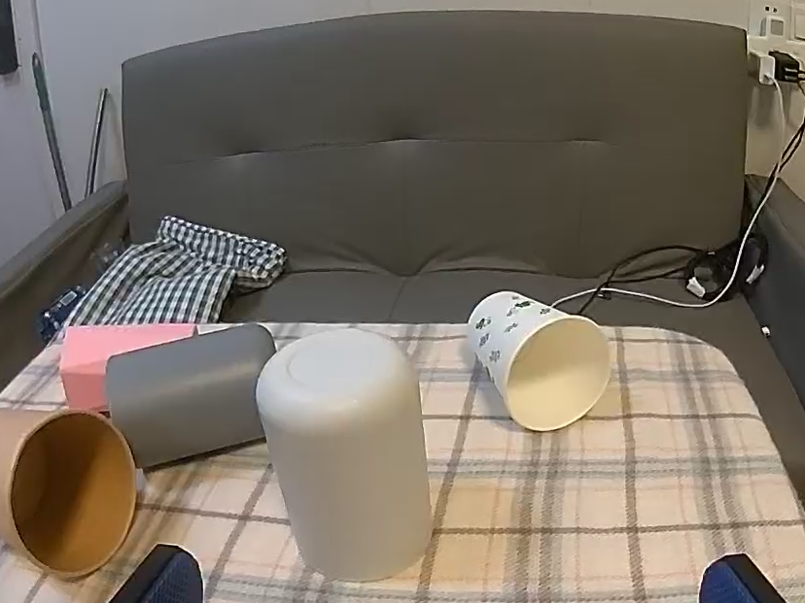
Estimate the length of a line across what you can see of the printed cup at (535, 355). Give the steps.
Actual size ~ 6.9 cm
Endpoints: (512, 419), (553, 308)
Size in pixels = sqrt((553 - 512)**2 + (419 - 308)**2) = 118 px
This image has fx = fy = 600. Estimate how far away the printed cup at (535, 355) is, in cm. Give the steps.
Distance from the camera = focal length * actual size / size in pixels = 600 * 6.9 / 118 = 35.1 cm
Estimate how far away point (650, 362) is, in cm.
41.2
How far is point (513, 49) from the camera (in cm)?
84.6
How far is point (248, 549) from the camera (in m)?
0.28
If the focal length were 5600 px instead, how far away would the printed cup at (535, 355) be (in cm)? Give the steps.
Distance from the camera = focal length * actual size / size in pixels = 5600 * 6.9 / 118 = 327.5 cm
